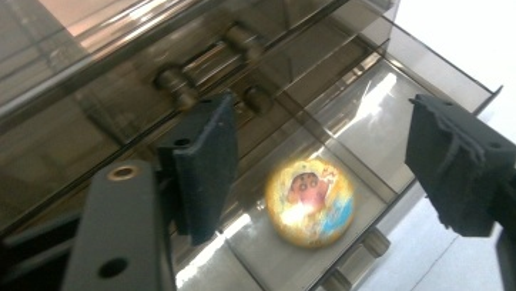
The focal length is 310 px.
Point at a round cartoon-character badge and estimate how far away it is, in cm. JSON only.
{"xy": [310, 187], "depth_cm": 15.1}
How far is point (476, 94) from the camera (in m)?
0.19
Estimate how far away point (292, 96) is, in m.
0.18
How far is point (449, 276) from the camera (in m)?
0.14
